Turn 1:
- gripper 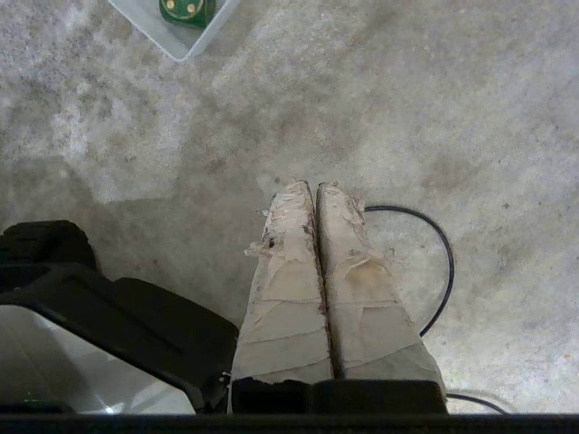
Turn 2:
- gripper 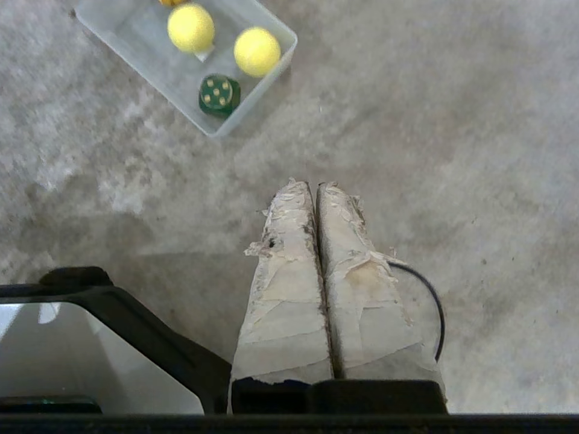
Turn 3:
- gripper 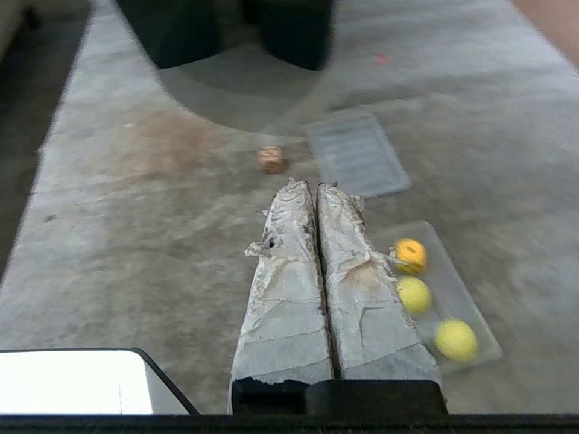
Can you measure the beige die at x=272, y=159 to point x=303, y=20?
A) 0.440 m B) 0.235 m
A)
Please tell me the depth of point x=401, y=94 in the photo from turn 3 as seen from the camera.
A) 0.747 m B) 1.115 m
B)
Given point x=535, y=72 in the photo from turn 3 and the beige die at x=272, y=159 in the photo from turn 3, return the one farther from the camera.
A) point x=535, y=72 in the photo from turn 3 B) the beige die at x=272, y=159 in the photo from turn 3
A)
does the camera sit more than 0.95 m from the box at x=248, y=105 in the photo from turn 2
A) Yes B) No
B)
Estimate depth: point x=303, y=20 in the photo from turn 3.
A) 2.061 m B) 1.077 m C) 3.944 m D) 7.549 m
B)
